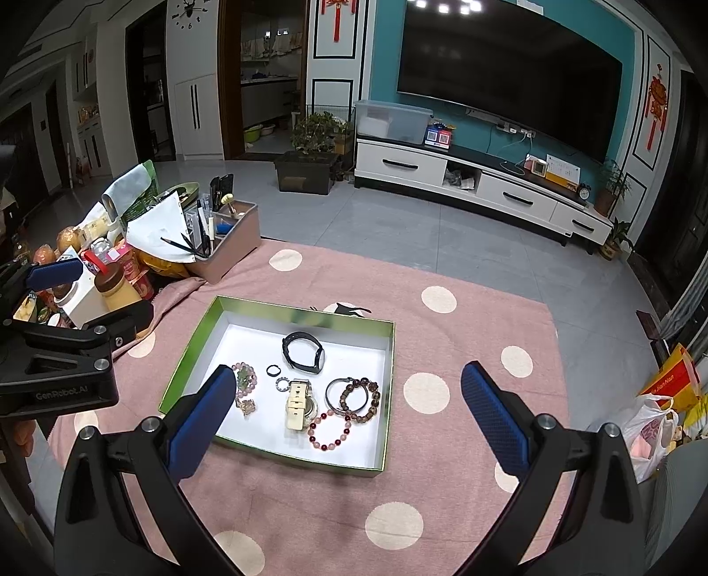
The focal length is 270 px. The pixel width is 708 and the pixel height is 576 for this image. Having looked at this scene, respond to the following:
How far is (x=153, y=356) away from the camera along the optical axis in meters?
0.37

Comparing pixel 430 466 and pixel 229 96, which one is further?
pixel 229 96

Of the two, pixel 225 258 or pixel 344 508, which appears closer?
pixel 344 508

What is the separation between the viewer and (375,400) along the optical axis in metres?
0.35

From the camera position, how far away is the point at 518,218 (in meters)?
1.61

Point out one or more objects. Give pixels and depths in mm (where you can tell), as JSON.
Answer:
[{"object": "cream watch", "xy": [299, 402], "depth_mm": 297}, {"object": "brown bead bracelet", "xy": [359, 398]}, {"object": "pink dotted cloth", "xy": [443, 443], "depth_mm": 314}, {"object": "black band", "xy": [305, 349]}, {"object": "green-walled tray", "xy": [390, 349], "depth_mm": 367}, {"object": "red bead bracelet", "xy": [331, 430]}]

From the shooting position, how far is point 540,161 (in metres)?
1.46

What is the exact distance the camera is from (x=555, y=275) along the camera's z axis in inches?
52.31

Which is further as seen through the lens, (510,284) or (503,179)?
(503,179)

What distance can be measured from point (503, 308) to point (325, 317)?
1.217ft

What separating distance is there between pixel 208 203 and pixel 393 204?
4.485 ft

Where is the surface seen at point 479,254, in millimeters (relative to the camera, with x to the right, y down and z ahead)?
(727, -186, 1399)

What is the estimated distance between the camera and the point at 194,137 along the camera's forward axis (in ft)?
7.22

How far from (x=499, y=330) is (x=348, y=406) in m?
0.32

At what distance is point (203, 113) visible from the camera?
1.99 meters

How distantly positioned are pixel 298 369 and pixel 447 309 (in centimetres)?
29.3

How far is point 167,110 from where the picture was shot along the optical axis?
2.02 m

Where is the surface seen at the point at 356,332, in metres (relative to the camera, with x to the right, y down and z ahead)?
(0.009, 0.066, 0.399)
